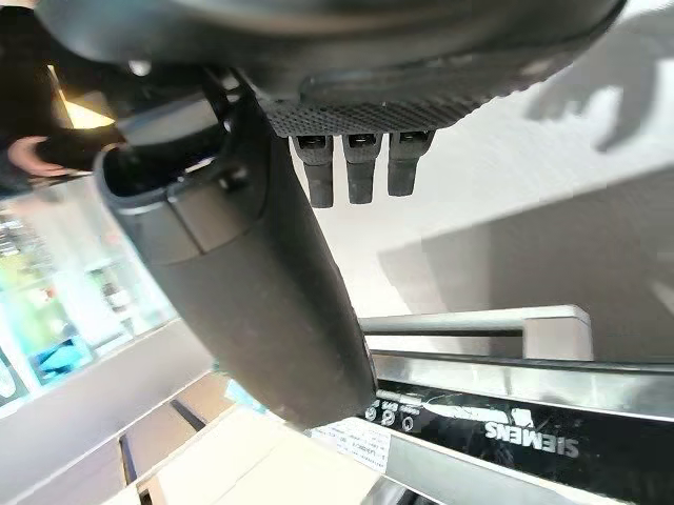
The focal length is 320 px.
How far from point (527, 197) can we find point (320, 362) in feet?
0.825

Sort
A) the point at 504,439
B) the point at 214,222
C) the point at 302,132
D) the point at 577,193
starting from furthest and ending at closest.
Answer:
the point at 577,193 → the point at 504,439 → the point at 302,132 → the point at 214,222

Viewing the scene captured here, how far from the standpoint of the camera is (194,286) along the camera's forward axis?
0.060 metres

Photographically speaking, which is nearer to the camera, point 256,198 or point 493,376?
point 256,198

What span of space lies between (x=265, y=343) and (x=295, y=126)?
5.5 centimetres

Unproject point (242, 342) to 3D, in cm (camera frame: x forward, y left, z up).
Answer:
(7.1, 2.1, -1.8)

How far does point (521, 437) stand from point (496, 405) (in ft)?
0.046

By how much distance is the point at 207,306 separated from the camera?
0.064 metres

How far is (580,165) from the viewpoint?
22.8cm

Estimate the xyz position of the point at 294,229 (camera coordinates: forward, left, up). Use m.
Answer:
(0.067, 0.009, 0.007)

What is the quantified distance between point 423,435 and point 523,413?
4.8 cm

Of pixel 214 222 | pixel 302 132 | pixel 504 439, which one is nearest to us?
pixel 214 222

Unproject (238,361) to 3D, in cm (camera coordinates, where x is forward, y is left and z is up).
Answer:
(7.6, 2.3, -2.3)

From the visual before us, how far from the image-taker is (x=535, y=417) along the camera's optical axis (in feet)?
0.404

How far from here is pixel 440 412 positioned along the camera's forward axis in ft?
0.503

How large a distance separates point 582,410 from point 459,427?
52 mm

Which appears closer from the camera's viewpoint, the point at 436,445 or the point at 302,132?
the point at 302,132

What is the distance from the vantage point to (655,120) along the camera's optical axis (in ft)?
0.640

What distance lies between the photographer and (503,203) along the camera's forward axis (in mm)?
276

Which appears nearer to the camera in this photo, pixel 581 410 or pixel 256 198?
pixel 256 198

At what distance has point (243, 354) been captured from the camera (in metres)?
0.074

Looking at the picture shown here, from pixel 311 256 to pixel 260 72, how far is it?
37mm

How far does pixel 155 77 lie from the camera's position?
0.050m
